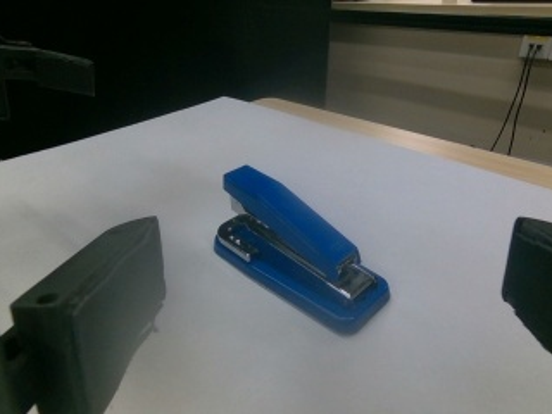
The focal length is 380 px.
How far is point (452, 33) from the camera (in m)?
1.323
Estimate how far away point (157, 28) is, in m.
0.810
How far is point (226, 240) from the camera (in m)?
0.274
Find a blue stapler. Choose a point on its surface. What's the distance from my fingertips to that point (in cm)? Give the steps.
Where the fingertips would meet: at (327, 228), depth ≈ 11.2 cm
Blue stapler: at (276, 240), depth ≈ 25.8 cm
Forward = object depth - fingertip depth = 25.8 - 11.2 = 14.6 cm
Right of the fingertips ≈ -2.3 cm
Down from the fingertips ≈ 1.7 cm
Distance = sqrt(forward^2 + right^2 + down^2) = sqrt(14.6^2 + (-2.3)^2 + 1.7^2) = 14.9 cm
